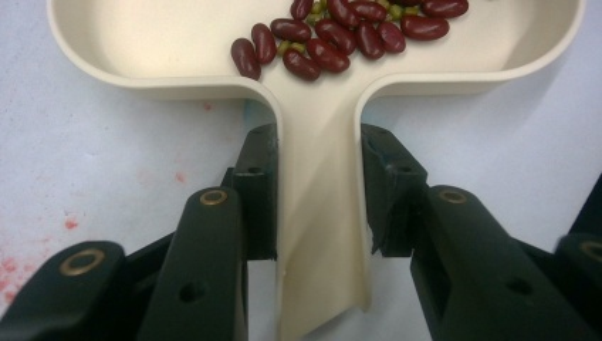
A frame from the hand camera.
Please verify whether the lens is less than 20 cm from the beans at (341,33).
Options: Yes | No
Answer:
Yes
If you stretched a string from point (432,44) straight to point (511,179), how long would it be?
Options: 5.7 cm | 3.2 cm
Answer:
5.7 cm
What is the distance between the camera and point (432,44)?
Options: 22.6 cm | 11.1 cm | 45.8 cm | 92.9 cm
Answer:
11.1 cm
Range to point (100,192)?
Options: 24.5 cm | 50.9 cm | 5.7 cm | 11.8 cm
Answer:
11.8 cm
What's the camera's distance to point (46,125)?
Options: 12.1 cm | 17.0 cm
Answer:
12.1 cm
